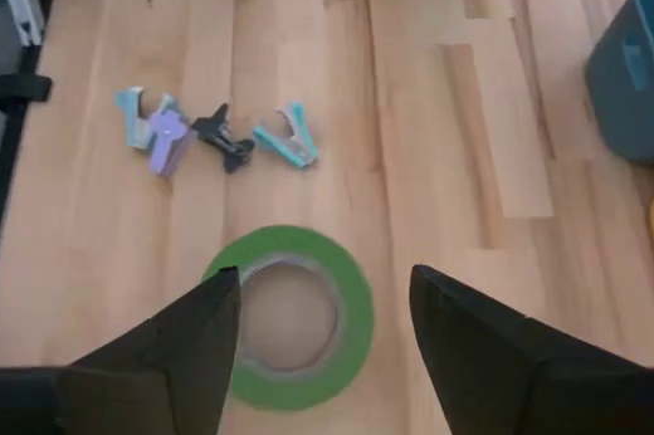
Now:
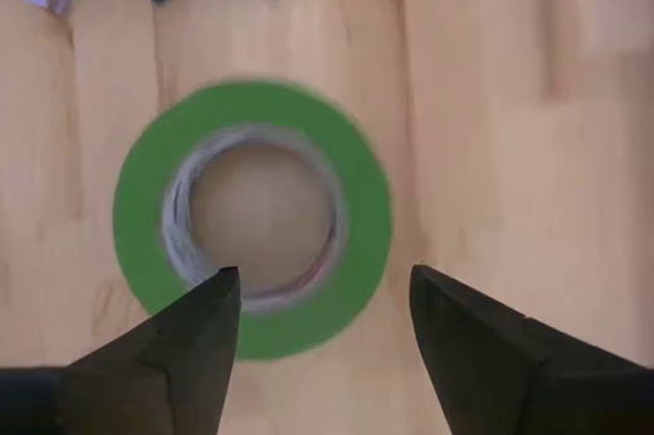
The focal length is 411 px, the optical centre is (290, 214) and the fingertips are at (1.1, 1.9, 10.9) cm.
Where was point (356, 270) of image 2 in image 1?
[348, 347]
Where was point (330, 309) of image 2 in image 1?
[330, 374]
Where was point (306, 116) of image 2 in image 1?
[321, 253]
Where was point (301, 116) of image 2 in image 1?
[318, 253]
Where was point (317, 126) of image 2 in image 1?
[328, 259]
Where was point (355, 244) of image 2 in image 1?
[349, 332]
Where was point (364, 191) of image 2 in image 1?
[354, 298]
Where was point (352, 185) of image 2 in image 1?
[347, 294]
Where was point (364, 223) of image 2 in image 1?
[353, 317]
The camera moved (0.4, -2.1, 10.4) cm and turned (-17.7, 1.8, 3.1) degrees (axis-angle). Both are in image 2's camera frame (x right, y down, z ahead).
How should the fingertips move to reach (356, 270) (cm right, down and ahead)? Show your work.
In image 1: (348, 347)
Lens distortion: small
With the camera's turn undone = (348, 347) rotated by (17.7, -1.8, -3.1) degrees = (336, 213)
Parallax in y = 213 - 270 = -57 px
Pixels from centre = 213 - 214 = -1 px
Depth = (focal length · move down - pixels from centre · move ahead) / parallax = (411 · (-2.1) - (-1) · 10.4) / (-57) = (-863.1 - (-10.4)) / (-57) = -852.7 / (-57) = 15.0 cm
Right of the camera = (x - centre x) · depth / focal length = (356 - 290) · 15.0 / 411 = 2.4 cm
Down from the camera = (y - centre y) · depth / focal length = (270 - 214) · 15.0 / 411 = 2.0 cm
Offset = (right, down, depth) - fingertips = (2.4, 2.0, 15.0) - (1.1, 1.9, 10.9) = (1.3, 0.1, 4.1) cm
Between the fingers? no
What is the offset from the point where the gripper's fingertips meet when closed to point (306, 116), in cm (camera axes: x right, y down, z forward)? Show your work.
In image 1: (321, 253)
Lens distortion: small
With the camera's turn undone = (321, 253) rotated by (17.7, -1.8, -3.1) degrees = (307, 123)
Parallax in y = 123 - 116 = 7 px, too small to triangulate
Depth by eye ≈ 16.9 cm
Right of the camera = (x - centre x) · depth / focal length = (306 - 290) · 16.9 / 411 = 0.7 cm
Down from the camera = (y - centre y) · depth / focal length = (116 - 214) · 16.9 / 411 = -4.0 cm
Offset = (right, down, depth) - fingertips = (0.7, -4.0, 16.9) - (1.1, 1.9, 10.9) = (-0.4, -5.9, 6.0) cm
Between the fingers? no
